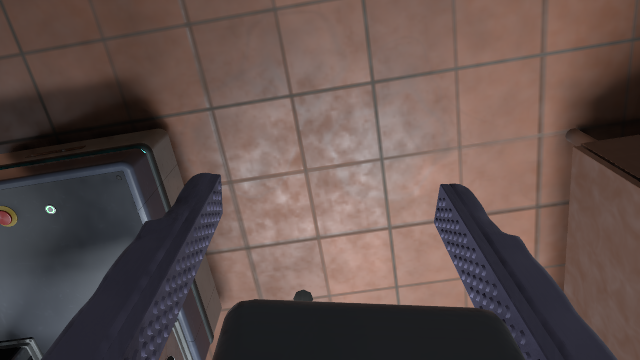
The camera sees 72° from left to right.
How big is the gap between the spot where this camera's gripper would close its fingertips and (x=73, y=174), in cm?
86.2

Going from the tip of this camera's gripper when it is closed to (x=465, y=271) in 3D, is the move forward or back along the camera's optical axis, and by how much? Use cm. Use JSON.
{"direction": "back", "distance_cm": 3.4}

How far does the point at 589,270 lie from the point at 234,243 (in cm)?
87.7

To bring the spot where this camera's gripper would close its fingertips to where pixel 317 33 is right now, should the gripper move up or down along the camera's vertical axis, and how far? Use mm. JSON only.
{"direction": "up", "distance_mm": 343}

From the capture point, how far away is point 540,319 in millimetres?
97

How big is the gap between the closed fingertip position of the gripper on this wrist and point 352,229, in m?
1.063

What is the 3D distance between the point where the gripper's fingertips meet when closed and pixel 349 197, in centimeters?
101.7

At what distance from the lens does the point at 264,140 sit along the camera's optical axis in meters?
1.119

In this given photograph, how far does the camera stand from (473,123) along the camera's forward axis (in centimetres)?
110.1

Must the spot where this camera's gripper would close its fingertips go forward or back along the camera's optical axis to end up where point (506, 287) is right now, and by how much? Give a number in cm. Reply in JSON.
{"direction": "back", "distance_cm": 6.1}

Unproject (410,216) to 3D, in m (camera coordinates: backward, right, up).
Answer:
(-1.204, 0.245, -0.099)

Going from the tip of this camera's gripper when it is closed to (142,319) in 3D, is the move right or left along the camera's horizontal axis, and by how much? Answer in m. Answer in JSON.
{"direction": "left", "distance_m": 0.041}

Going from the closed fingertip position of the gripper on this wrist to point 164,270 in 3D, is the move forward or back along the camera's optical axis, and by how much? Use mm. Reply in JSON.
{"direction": "back", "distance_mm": 61}

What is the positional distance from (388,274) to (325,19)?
0.716 metres

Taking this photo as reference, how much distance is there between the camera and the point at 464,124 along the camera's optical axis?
1102 mm

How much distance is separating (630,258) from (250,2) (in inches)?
36.68

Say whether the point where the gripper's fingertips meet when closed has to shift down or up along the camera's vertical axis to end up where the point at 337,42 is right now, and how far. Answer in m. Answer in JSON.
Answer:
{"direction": "up", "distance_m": 0.325}

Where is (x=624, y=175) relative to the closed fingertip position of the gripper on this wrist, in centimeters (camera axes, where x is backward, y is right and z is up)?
(-66.0, 56.5, 1.5)

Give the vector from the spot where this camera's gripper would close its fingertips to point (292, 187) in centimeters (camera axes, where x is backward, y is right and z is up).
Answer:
(-100.2, -7.6, -1.3)

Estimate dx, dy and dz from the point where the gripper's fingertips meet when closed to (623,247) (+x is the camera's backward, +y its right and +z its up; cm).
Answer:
(-68.4, 57.9, -12.3)
